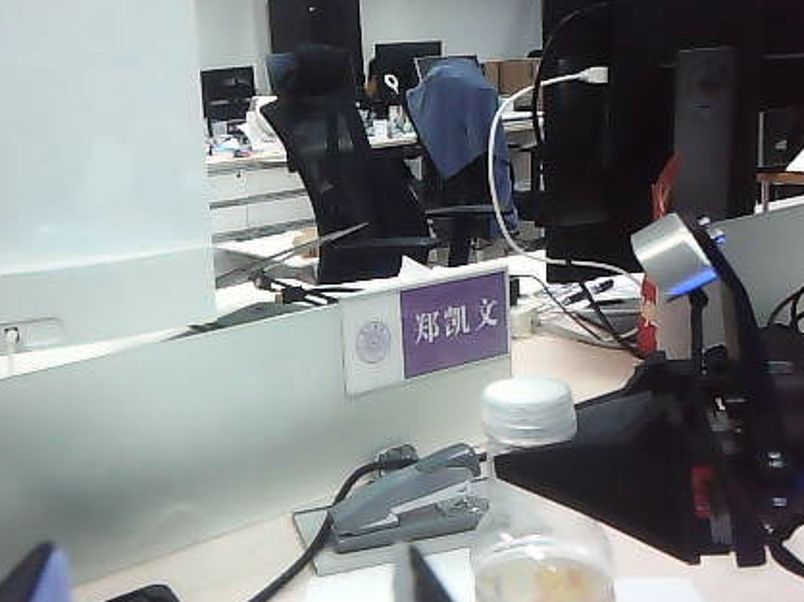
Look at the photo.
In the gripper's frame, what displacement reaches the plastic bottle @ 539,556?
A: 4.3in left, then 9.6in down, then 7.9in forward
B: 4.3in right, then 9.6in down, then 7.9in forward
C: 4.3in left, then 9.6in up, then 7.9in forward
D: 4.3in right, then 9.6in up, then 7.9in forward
B
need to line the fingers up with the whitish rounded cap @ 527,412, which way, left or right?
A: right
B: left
A
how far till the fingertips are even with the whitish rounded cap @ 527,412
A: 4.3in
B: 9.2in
B
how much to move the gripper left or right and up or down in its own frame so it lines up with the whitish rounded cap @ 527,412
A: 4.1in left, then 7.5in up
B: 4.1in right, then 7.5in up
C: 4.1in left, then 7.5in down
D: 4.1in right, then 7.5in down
D
